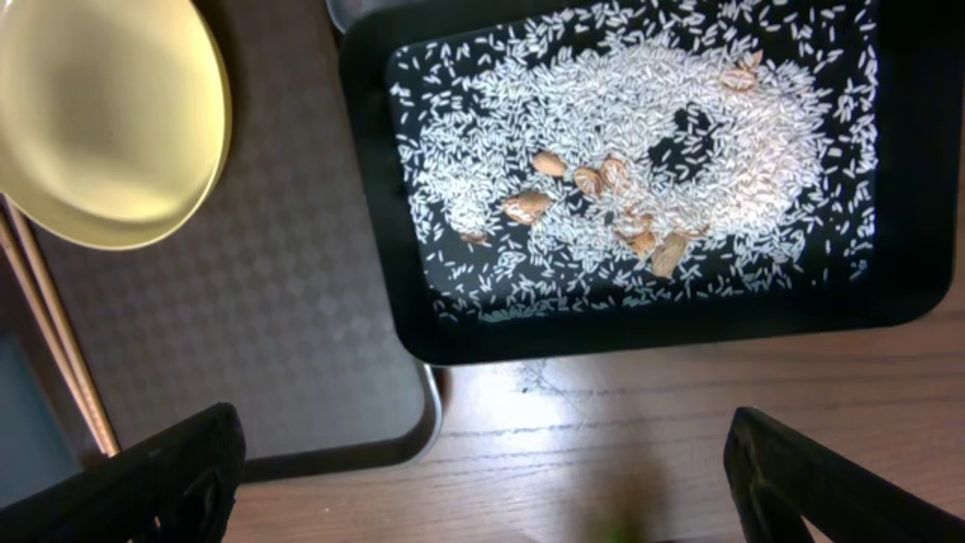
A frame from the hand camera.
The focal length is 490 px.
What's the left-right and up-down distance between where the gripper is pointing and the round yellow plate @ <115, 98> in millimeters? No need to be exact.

left: 230 millimeters / up: 42 millimeters

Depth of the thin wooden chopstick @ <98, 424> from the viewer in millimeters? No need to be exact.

374 millimeters

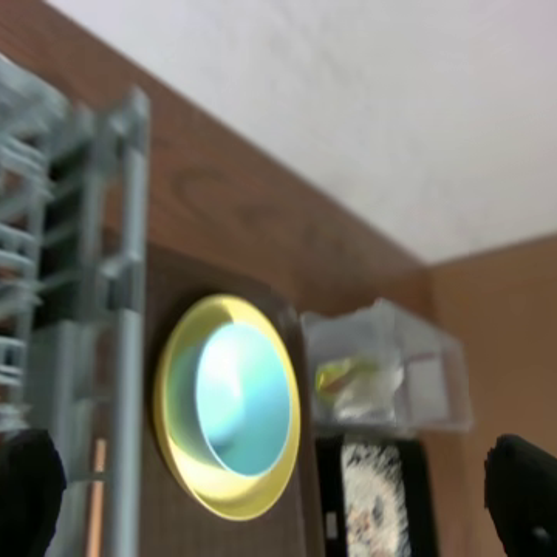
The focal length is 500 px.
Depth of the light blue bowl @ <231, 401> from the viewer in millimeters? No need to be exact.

450 millimeters

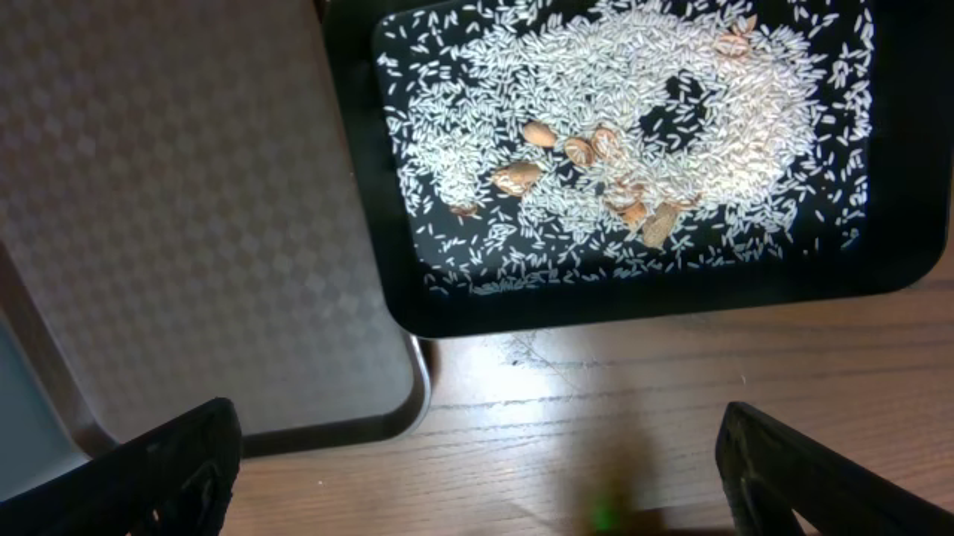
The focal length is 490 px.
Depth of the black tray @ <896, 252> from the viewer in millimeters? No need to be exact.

247 millimeters

